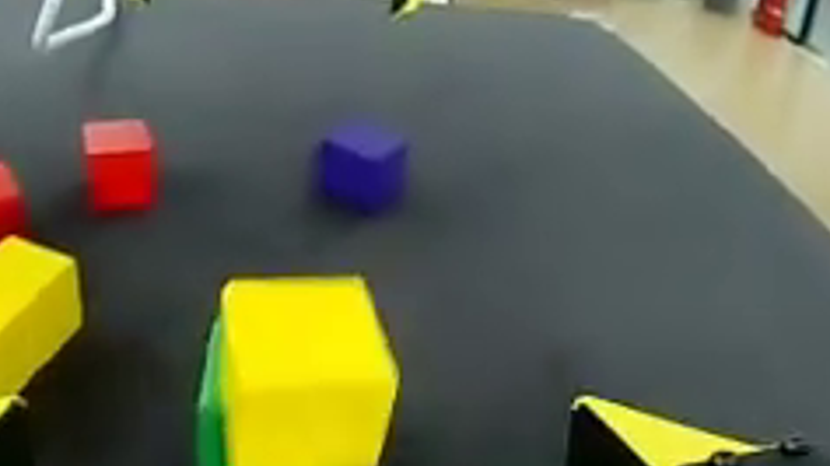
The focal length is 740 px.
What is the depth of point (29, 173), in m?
0.343
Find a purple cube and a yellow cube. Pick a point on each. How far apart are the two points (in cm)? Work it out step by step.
Purple cube: at (362, 159), depth ≈ 33.6 cm
Yellow cube: at (309, 369), depth ≈ 12.8 cm
Difference in the image plane ≈ 4.0 cm
Depth difference = 33.6 − 12.8 = 20.8 cm
Distance = √(difference in the image plane² + depth difference²) = √(4.0² + 20.8²) = 21.2 cm
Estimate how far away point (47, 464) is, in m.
0.198
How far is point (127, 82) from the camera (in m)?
0.448
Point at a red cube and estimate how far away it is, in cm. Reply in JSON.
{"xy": [120, 148], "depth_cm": 31.6}
